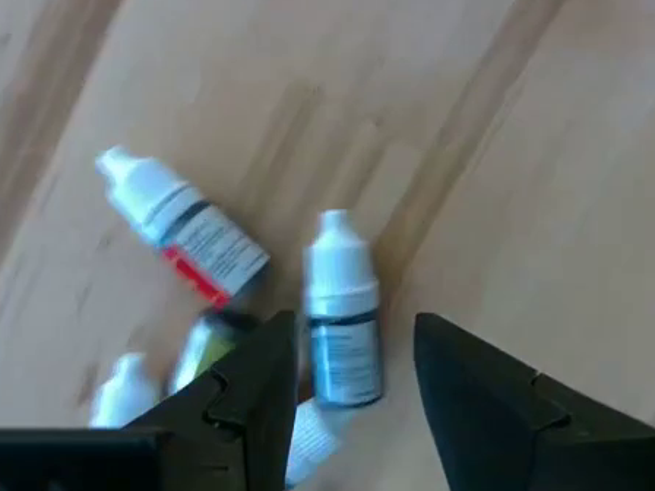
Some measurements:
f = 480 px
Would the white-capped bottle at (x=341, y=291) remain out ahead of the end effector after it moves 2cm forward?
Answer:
no
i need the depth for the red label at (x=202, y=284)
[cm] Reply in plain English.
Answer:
Measured from the camera, the red label at (x=202, y=284) is 11.0cm away.
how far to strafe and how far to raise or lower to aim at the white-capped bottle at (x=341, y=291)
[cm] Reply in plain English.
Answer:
The lateral and vertical move bringing the gripper in line with the white-capped bottle at (x=341, y=291) is 0.5cm to the left and 0.9cm up.
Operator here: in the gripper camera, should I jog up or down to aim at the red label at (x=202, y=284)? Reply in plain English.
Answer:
From the wrist cam's viewpoint, getting the tool on the red label at (x=202, y=284) means going up.
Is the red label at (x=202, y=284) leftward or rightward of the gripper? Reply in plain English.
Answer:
For alignment with the red label at (x=202, y=284), the direction of travel is left.
